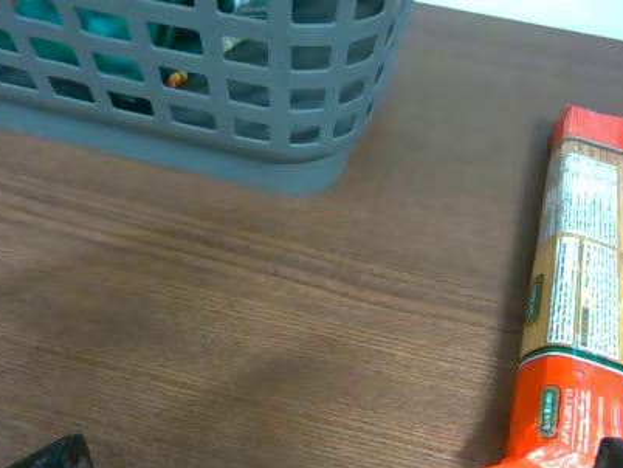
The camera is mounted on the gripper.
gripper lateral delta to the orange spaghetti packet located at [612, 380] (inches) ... 4.5 right
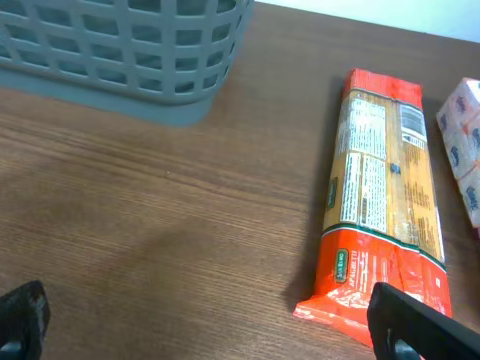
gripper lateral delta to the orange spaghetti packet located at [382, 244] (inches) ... 4.5 right
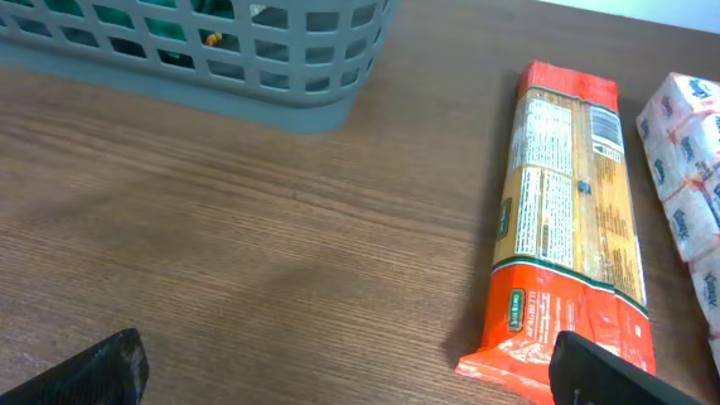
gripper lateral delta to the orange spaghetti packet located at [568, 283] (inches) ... 4.5 right
